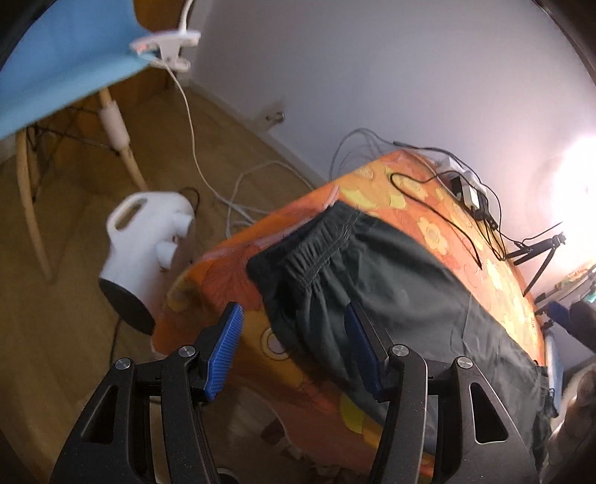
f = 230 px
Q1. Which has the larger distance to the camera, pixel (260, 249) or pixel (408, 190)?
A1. Pixel (408, 190)

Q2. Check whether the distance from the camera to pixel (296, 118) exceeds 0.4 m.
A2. Yes

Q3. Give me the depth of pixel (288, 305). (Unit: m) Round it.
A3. 0.14 m

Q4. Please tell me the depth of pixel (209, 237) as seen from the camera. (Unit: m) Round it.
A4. 0.54 m

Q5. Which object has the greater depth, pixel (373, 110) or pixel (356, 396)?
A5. Pixel (373, 110)

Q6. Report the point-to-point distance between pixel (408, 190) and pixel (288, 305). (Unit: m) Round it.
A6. 0.30 m

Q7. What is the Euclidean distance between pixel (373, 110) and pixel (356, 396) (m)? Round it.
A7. 0.68 m

